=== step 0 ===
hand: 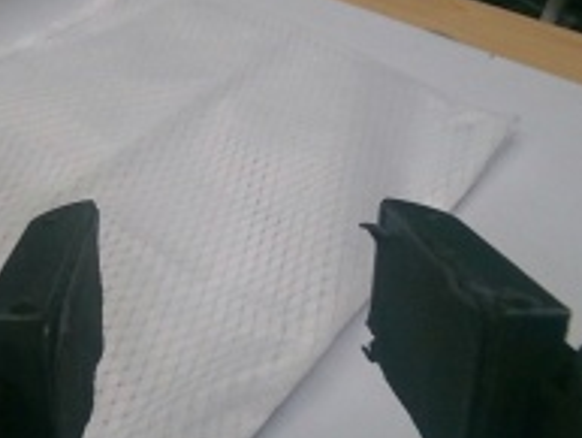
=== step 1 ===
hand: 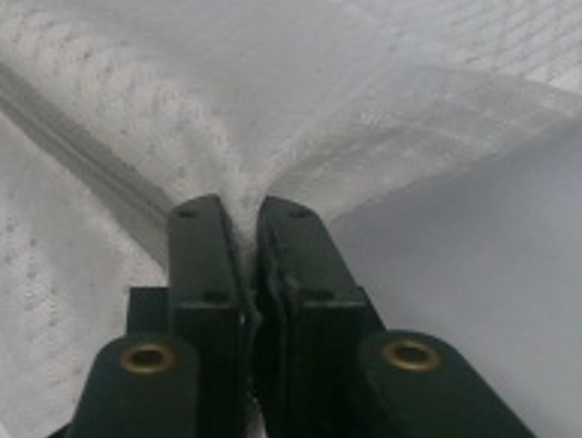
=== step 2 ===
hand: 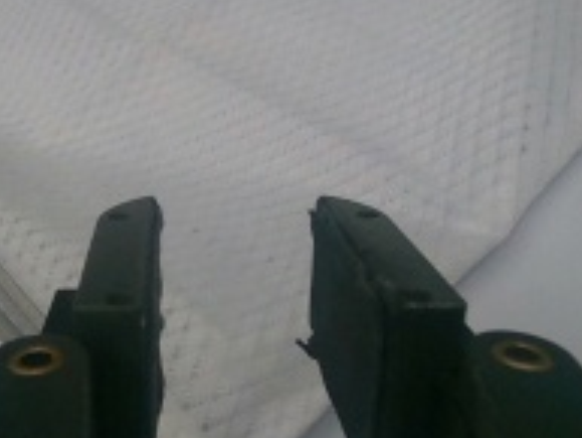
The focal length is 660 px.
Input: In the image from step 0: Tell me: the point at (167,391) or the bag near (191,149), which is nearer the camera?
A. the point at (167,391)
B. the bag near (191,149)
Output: A
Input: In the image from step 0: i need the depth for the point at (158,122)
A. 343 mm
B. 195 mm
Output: A
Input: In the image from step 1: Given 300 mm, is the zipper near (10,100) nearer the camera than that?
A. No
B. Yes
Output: B
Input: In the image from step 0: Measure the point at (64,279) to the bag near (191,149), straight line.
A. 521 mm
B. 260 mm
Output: B
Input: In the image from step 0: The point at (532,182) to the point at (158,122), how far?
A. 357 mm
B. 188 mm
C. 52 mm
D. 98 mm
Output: B
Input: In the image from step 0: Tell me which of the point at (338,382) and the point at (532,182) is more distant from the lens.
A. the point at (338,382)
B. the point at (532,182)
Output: B
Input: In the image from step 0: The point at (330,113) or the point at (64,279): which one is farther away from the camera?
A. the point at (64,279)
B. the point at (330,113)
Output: B
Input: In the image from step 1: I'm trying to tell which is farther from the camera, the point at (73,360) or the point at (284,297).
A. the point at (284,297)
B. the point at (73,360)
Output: B
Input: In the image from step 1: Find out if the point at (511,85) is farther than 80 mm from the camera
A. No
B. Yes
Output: B
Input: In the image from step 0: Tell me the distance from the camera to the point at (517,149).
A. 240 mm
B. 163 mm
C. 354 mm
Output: C
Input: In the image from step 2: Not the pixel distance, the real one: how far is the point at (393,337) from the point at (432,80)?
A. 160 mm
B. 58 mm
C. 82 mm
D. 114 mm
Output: A
